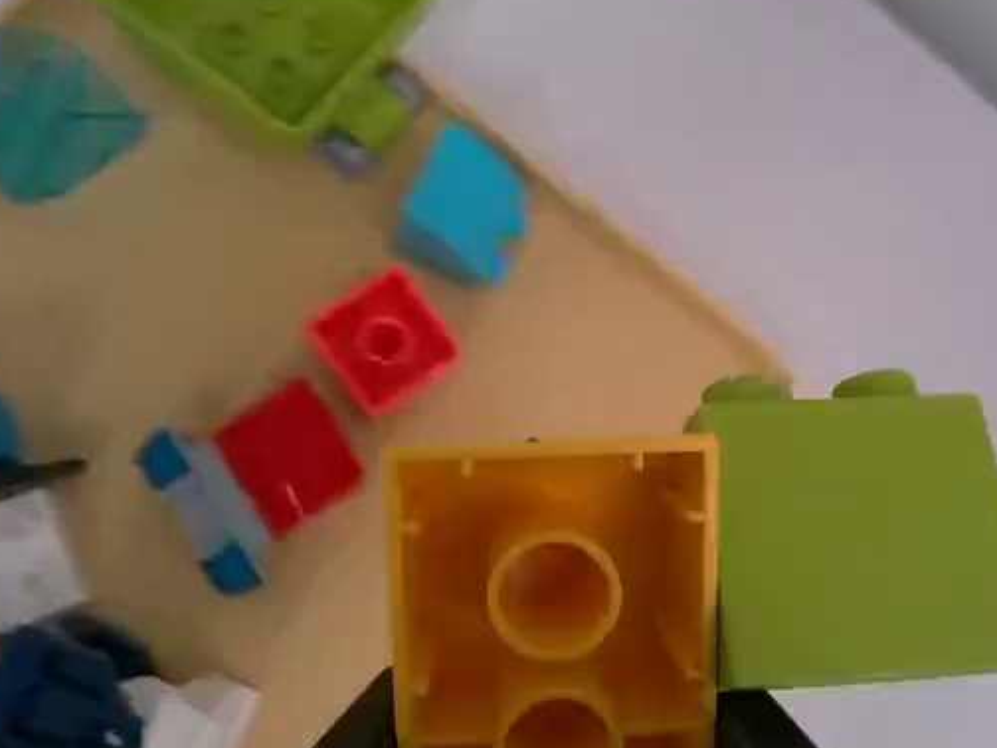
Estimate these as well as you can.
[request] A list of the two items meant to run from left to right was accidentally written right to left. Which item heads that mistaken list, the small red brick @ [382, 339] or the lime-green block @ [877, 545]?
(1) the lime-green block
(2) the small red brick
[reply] 1
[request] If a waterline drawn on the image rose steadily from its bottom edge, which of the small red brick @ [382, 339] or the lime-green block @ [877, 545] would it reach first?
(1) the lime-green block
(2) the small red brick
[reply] 1
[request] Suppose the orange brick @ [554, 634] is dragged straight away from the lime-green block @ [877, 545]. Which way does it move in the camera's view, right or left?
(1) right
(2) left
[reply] 2
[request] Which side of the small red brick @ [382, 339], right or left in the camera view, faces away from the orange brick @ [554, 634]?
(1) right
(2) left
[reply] 2
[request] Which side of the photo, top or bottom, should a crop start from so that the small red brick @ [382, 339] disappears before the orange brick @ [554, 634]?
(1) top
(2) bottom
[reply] 1
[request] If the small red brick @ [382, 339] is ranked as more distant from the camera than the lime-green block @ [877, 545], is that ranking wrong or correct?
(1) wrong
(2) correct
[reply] 2
